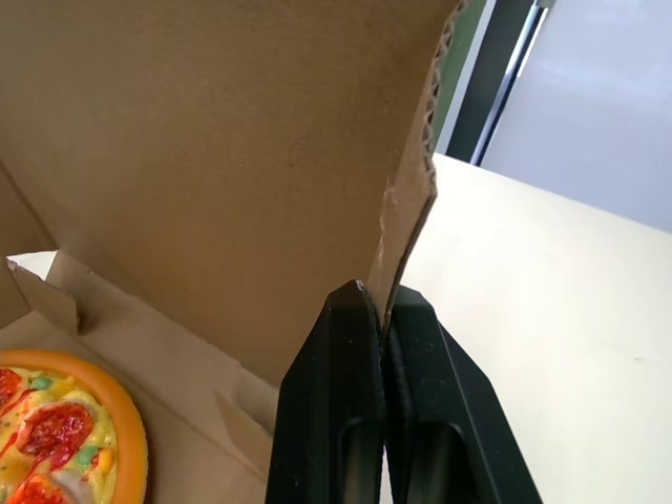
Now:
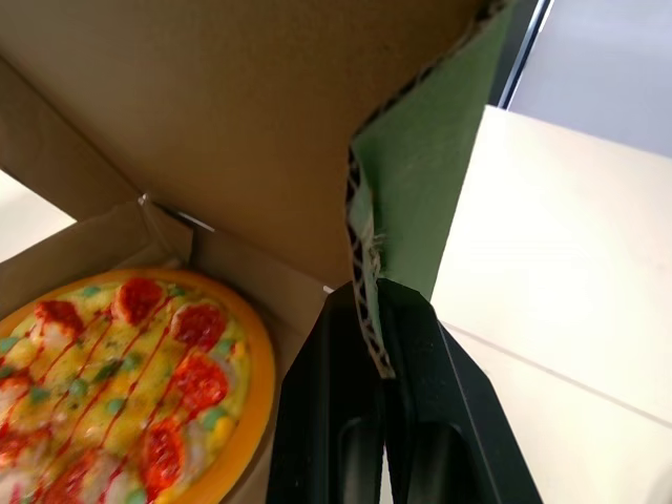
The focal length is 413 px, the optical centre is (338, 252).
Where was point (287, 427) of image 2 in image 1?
on the gripper
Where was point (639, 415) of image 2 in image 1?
out of view
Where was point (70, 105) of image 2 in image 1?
out of view
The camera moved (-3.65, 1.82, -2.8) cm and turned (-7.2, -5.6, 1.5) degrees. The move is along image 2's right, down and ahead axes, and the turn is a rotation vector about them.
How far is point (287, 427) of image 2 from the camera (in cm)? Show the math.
In image 1: it moves with the camera, so can't triangulate
Depth: about 6.0 cm
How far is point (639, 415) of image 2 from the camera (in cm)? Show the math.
In image 1: out of view, so can't triangulate
Depth: about 27.0 cm
